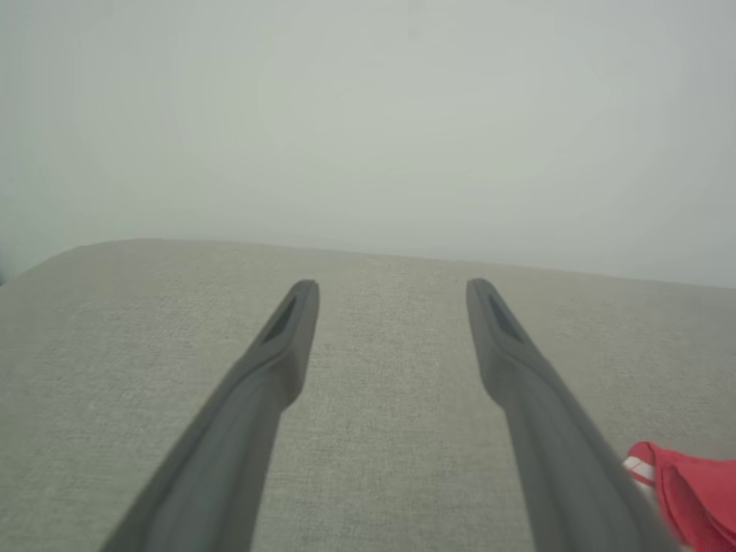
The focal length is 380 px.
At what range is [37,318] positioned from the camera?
0.34 m

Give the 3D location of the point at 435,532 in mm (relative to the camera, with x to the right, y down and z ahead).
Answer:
(35, 133, 194)

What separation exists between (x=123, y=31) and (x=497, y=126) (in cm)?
53.5

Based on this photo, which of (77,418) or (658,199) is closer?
(77,418)

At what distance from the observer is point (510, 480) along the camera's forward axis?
0.22 m

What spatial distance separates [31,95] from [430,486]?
2.484 ft

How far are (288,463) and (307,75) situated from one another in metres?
0.49

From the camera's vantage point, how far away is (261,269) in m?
0.42

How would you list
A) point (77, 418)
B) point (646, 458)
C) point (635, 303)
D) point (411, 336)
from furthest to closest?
point (635, 303), point (411, 336), point (77, 418), point (646, 458)

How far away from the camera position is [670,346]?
12.63 inches

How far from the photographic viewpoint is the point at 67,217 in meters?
0.68

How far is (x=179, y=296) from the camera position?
365 millimetres

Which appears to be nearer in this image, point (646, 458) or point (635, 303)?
point (646, 458)

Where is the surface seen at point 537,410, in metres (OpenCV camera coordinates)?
(0.031, 0.025, 0.066)

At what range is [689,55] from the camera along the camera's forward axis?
0.46m

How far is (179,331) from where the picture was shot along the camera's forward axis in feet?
1.05

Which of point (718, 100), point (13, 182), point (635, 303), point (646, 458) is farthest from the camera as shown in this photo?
point (13, 182)

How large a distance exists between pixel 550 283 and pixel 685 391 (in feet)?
0.57

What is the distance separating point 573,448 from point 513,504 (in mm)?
183

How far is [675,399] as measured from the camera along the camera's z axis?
0.27 meters

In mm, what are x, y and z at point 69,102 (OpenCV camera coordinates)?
(-444, -259, 576)

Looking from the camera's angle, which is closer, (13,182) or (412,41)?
(412,41)

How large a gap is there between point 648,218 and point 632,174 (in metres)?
0.09
